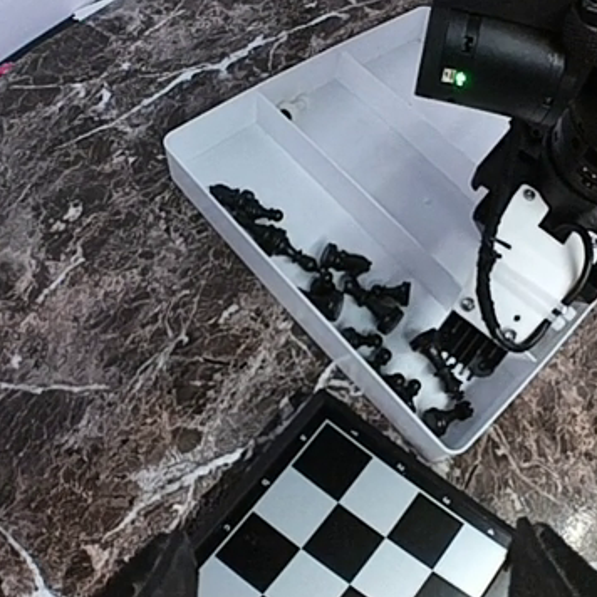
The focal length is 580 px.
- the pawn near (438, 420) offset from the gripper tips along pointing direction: 19.1 centimeters
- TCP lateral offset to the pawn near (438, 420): right 5.4 centimeters
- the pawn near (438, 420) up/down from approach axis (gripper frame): down 13.0 centimeters
